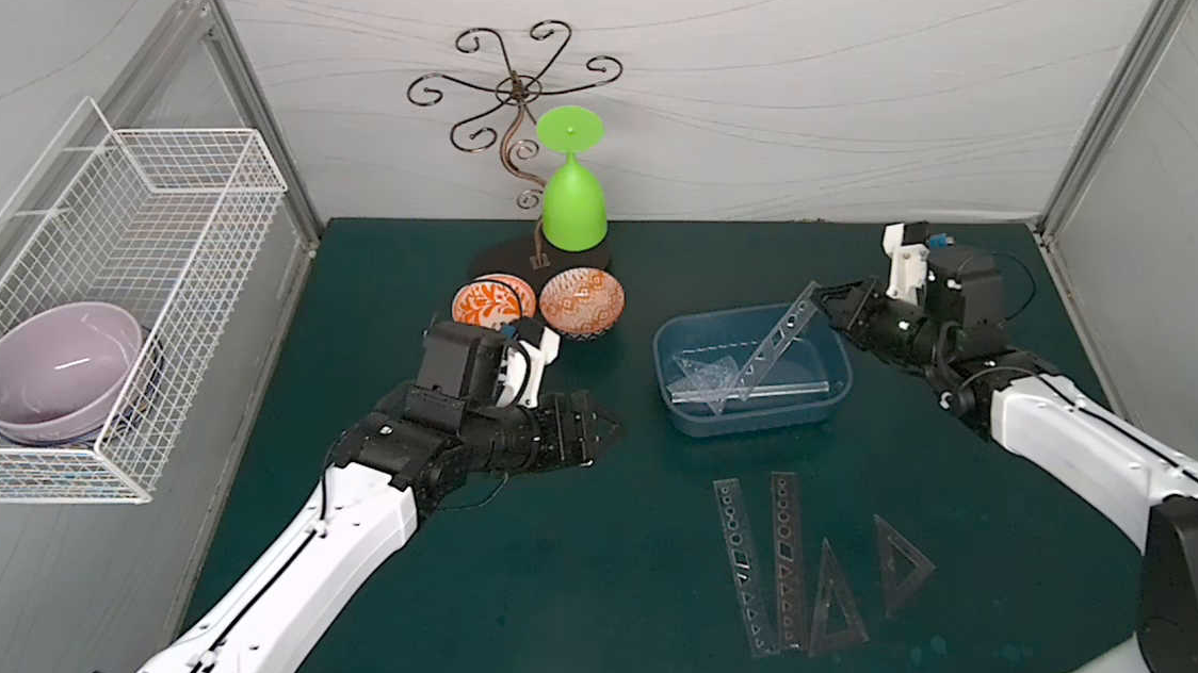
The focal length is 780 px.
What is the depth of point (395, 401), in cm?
62.8
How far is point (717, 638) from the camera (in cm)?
84.3
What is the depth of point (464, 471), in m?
0.62
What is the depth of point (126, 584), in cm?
82.7
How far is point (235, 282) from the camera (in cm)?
73.1
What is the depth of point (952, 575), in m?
0.90
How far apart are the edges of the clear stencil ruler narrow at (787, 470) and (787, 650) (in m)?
0.21
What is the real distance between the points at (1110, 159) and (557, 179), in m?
0.80
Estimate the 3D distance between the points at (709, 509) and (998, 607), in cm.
33.6
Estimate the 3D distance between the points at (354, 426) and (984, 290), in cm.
53.6
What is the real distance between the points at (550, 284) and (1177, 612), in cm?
80.9
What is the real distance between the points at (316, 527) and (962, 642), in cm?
68.2
